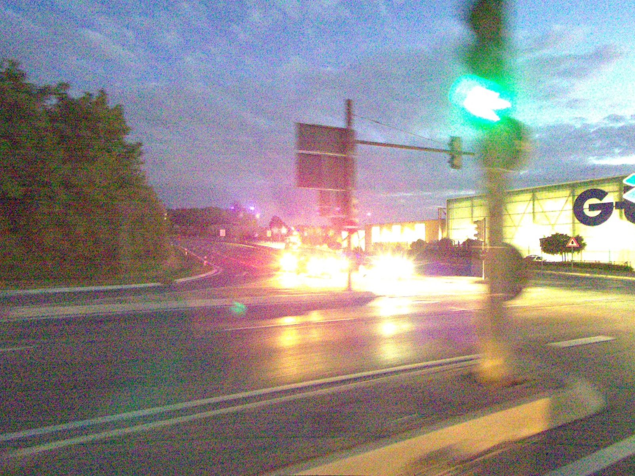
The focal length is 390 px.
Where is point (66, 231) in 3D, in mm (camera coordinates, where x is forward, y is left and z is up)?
(20872, 13206, 330)

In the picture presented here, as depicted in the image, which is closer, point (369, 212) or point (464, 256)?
point (369, 212)

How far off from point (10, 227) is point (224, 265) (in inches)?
821

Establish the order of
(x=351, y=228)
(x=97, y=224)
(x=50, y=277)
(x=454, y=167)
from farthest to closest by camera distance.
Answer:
(x=97, y=224) → (x=50, y=277) → (x=454, y=167) → (x=351, y=228)

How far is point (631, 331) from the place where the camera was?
7.28 metres

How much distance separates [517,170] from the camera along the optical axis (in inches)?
157

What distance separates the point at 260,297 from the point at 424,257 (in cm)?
4194

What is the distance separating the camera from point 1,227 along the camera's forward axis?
62.0 ft

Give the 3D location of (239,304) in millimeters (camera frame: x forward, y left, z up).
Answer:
(11277, 2230, -1841)

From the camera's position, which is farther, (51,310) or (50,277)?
(50,277)

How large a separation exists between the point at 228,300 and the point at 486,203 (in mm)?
9027

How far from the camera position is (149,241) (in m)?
35.5

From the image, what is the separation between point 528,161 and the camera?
155 inches

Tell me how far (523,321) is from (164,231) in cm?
3667

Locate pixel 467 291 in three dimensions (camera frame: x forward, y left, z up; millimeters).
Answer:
(15960, -6195, -2125)

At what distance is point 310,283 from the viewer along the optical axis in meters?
17.1

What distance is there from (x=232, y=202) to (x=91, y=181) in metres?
16.3

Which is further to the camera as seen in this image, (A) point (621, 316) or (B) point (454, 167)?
(B) point (454, 167)

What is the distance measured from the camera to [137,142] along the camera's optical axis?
3219 cm

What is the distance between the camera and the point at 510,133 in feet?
13.1

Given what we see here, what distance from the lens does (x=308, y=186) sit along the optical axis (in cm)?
1456

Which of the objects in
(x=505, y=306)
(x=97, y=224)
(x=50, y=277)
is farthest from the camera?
(x=97, y=224)

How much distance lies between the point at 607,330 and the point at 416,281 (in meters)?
14.9
